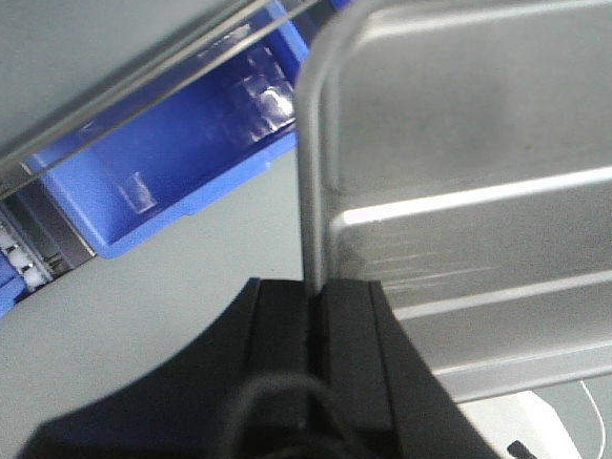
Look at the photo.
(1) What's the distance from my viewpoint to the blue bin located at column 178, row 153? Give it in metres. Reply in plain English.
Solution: The z-distance from the camera to the blue bin located at column 178, row 153 is 0.838 m.
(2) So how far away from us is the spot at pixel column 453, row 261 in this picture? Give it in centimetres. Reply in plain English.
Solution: The z-distance from the camera to the spot at pixel column 453, row 261 is 17.9 cm.
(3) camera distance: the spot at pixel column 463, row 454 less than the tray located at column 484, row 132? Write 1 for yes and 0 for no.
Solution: 1
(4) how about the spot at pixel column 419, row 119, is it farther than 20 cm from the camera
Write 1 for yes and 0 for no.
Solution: 0
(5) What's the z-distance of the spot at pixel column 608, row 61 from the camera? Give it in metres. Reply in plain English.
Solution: The spot at pixel column 608, row 61 sits 0.138 m from the camera.
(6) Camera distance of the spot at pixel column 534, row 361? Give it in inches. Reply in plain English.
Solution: In this image, the depth of the spot at pixel column 534, row 361 is roughly 7.3 in.
